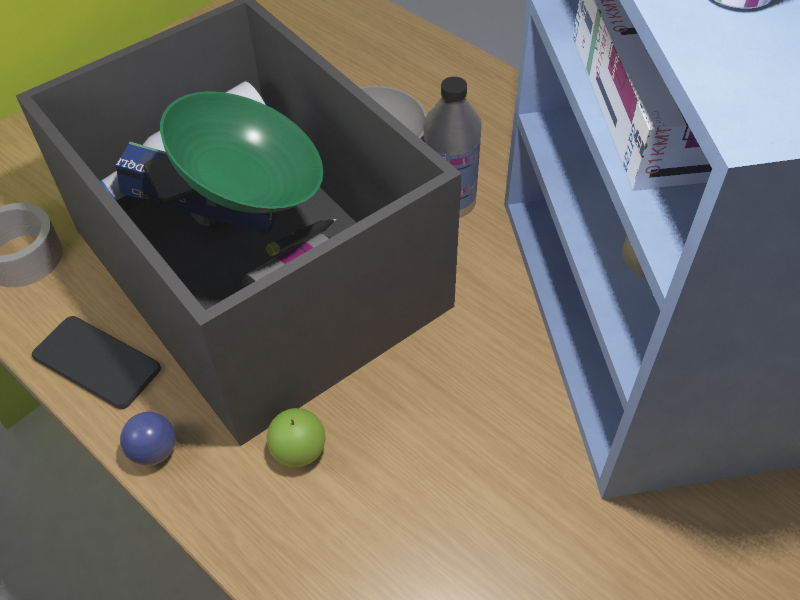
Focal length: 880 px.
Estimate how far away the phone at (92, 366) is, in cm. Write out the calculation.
Physical size ≈ 6.9 cm
Endpoints: (81, 386), (110, 335)
Apparent size = √((110 − 81)² + (386 − 335)²) = 59 px
Distance from the camera = focal length × physical size ÷ apparent size = 880 × 6.9 ÷ 59 = 102.9 cm
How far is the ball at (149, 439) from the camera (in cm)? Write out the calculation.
Physical size ≈ 5.4 cm
Endpoints: (120, 439), (175, 439)
Apparent size = 175 − 120 = 55 px
Distance from the camera = focal length × physical size ÷ apparent size = 880 × 5.4 ÷ 55 = 86.4 cm
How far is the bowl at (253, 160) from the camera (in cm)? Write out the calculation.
Physical size ≈ 17.4 cm
Endpoints: (163, 115), (316, 191)
Apparent size = √((316 − 163)² + (191 − 115)²) = 171 px
Distance from the camera = focal length × physical size ÷ apparent size = 880 × 17.4 ÷ 171 = 89.5 cm
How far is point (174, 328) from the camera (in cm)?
89.5
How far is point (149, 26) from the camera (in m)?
1.443
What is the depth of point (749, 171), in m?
0.537
